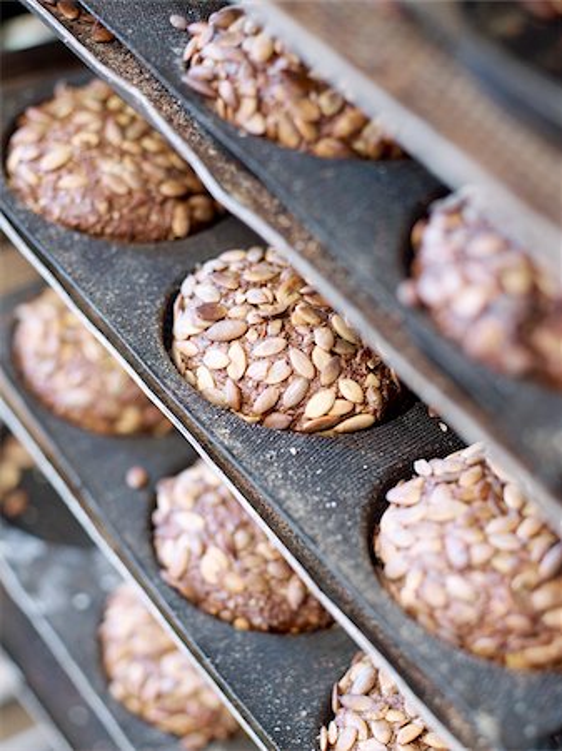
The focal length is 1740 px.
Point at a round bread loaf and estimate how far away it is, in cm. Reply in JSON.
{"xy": [275, 347], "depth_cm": 72.7}
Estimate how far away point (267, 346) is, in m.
0.728
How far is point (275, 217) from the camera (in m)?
0.631
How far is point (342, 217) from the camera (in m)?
0.611
